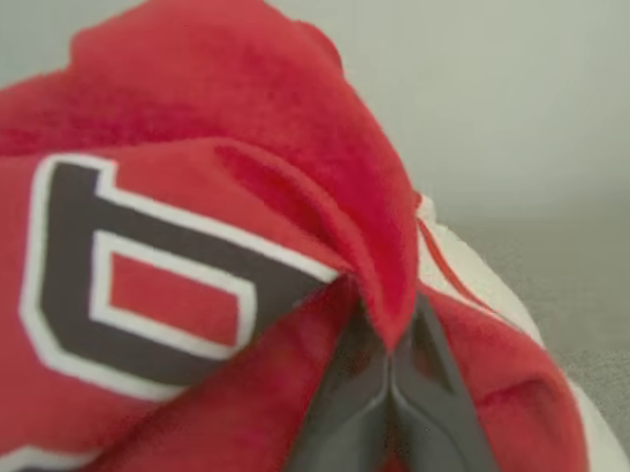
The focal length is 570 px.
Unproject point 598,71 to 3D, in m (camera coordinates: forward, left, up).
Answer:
(0.410, -0.219, 0.130)

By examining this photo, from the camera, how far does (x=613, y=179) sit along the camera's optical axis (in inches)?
18.62

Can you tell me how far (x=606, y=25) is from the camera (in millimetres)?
388

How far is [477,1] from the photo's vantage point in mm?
374

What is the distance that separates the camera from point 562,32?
39.0 centimetres

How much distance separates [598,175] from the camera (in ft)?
1.546

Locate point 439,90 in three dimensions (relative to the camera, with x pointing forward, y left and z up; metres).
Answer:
(0.411, -0.093, 0.108)

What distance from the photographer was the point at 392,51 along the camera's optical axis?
0.390m

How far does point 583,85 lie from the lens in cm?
41.7

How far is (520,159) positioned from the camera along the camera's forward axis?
0.456m

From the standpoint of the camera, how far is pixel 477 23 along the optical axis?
38.3cm

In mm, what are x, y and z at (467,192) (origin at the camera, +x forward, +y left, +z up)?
(472, -133, 38)
